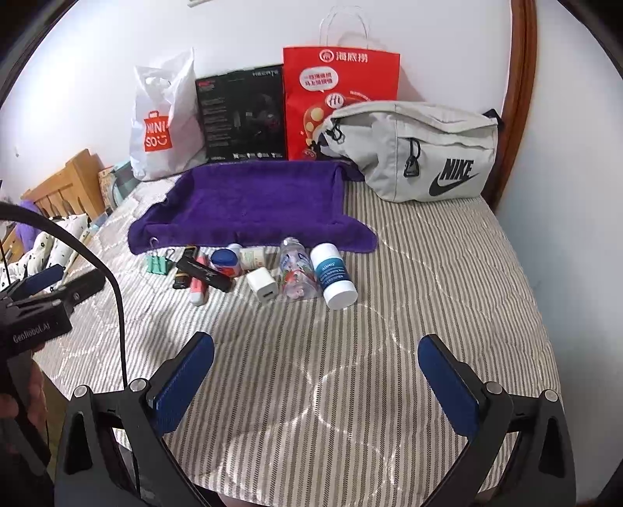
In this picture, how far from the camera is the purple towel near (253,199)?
411 mm
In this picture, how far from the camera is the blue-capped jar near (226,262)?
281 mm
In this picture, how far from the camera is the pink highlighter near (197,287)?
278 mm
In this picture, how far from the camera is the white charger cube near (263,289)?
264 mm
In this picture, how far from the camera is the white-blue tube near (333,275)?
260 mm
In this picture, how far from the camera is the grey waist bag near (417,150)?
332 mm
